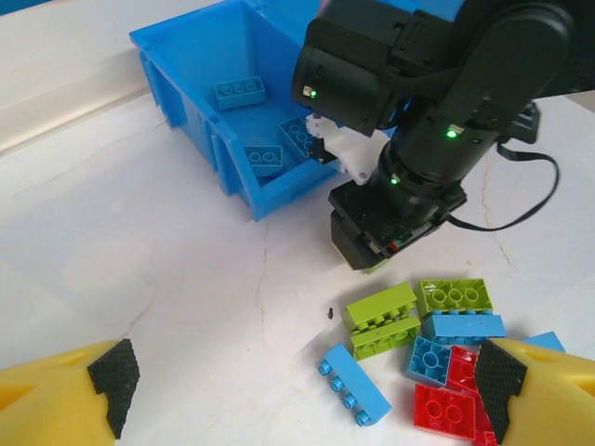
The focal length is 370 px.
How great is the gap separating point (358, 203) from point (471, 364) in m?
0.17

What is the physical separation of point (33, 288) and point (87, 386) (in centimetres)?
35.0

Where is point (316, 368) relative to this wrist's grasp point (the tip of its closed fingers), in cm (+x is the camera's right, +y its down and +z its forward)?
(1.5, 9.5, 23.0)

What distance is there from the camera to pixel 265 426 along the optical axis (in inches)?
11.73

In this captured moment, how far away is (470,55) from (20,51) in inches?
18.60

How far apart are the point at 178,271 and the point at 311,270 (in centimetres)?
13.5

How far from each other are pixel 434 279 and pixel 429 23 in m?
0.26

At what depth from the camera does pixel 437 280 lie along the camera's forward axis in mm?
350

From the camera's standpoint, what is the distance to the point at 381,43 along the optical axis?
18.9 cm

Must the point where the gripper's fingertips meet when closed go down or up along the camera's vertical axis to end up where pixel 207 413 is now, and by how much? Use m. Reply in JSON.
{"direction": "down", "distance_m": 0.123}

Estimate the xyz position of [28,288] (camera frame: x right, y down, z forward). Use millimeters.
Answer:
(-262, 64, 351)

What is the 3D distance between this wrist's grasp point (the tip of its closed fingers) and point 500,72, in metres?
0.14

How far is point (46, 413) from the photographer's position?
0.211 ft

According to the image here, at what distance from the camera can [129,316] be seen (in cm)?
34.1

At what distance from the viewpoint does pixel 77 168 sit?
1.419ft

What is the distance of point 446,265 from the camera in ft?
1.26

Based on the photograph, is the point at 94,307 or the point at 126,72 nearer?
the point at 94,307

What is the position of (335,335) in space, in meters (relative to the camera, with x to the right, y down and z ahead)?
(0.035, 0.106, 0.340)

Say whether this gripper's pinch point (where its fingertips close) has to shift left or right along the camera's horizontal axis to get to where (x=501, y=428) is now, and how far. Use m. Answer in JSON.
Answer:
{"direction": "right", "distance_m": 0.045}

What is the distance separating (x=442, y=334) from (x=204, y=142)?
1.013 ft

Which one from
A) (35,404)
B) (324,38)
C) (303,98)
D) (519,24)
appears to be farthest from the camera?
(303,98)

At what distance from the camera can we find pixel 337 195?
0.951 feet

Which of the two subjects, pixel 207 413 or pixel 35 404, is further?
pixel 207 413

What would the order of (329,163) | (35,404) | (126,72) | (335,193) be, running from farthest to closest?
(126,72)
(329,163)
(335,193)
(35,404)

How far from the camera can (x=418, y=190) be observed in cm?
24.4

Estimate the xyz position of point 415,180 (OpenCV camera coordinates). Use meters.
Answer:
(0.077, -0.028, 0.241)

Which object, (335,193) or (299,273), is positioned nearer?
(335,193)
